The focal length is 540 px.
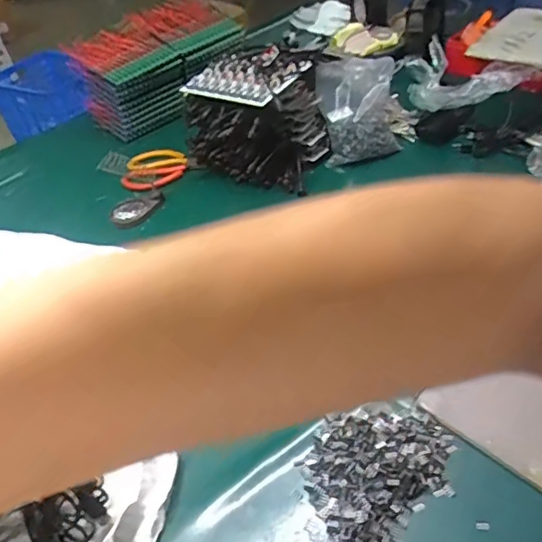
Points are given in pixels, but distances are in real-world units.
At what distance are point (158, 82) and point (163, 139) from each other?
17.9cm

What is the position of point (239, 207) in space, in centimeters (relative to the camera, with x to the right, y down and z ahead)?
(-4.5, -9.1, 77.2)

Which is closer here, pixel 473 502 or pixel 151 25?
pixel 473 502

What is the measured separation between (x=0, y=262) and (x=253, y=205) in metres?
0.351

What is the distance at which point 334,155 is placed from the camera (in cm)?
77.4

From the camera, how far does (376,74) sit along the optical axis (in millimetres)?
688

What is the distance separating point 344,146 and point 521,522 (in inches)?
19.89

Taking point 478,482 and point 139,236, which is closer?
point 478,482

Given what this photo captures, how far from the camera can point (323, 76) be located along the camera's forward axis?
2.292ft

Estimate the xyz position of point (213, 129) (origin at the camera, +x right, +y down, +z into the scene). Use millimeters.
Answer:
(-81, -197, 752)

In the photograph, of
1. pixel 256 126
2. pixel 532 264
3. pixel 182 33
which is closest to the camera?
pixel 532 264

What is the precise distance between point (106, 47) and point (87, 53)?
32mm

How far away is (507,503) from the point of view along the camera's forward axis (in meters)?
0.439

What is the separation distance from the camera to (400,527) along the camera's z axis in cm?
44.3

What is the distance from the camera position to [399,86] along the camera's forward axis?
745 millimetres

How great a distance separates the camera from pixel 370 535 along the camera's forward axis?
0.438 m

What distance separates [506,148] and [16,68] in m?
2.087

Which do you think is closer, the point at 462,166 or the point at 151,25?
the point at 462,166

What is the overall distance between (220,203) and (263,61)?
20.4 centimetres

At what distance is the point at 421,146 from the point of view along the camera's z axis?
30.20 inches

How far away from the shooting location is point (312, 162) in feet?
2.567

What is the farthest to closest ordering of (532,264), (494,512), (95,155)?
1. (95,155)
2. (494,512)
3. (532,264)

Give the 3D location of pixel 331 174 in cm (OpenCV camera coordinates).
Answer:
(9.0, -14.2, 79.4)
